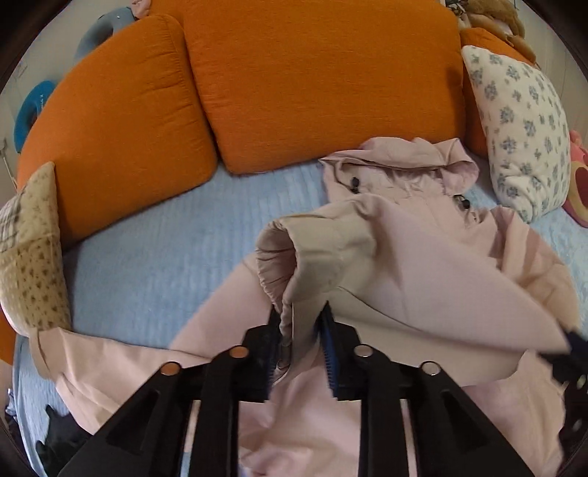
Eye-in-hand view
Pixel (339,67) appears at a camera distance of 26.2 centimeters.
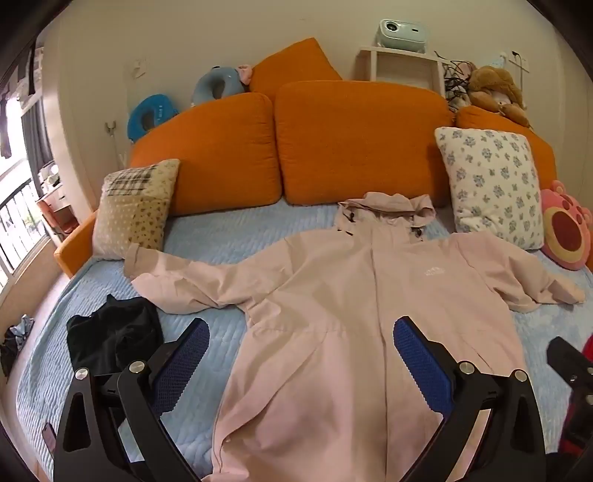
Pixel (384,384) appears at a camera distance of 28.4 centimeters.
